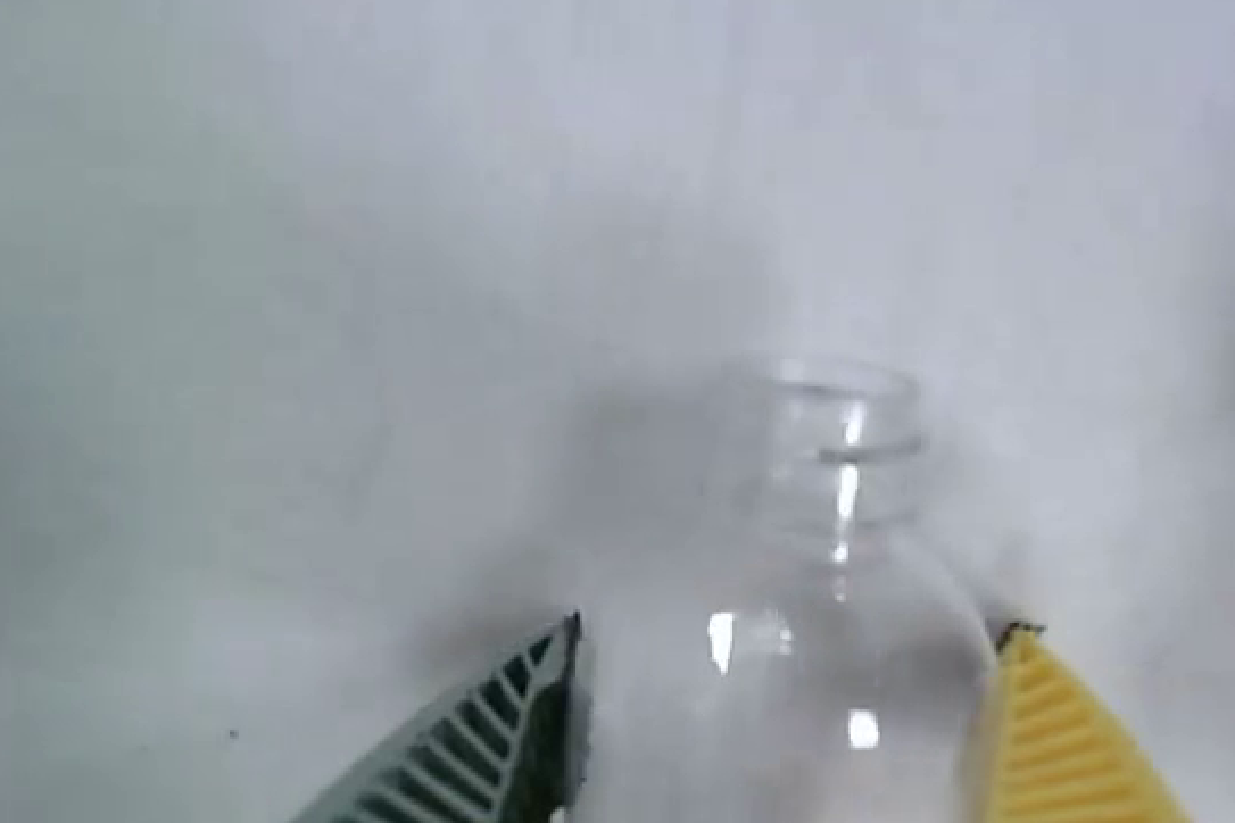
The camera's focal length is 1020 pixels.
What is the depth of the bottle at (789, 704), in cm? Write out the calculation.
Physical size ≈ 4.9 cm
Endpoints: (589, 695), (973, 714)
Apparent size = sqrt((973 - 589)^2 + (714 - 695)^2) = 384 px
Distance = focal length * physical size / apparent size = 1020 * 4.9 / 384 = 13.0 cm
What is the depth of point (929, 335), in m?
0.11
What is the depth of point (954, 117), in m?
0.10
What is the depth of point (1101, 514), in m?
0.12
